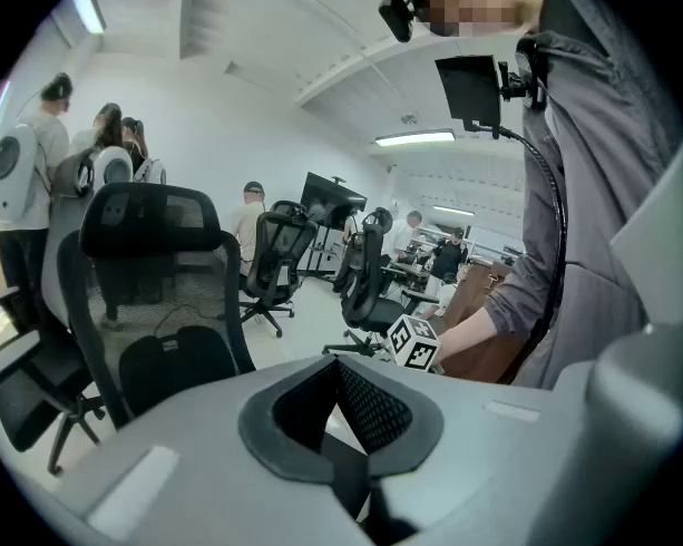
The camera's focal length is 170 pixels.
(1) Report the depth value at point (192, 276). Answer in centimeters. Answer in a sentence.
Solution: The distance from the camera to point (192, 276) is 36.9 cm.
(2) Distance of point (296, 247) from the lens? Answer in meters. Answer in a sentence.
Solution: Point (296, 247) sits 1.365 m from the camera.
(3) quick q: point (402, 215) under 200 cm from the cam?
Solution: no
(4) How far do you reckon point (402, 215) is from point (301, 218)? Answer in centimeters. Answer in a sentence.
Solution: A string stretched from point (402, 215) to point (301, 218) would measure 398.5 cm.
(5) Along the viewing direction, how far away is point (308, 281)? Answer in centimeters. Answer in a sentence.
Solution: The depth of point (308, 281) is 296.7 cm.
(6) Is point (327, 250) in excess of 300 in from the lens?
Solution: no
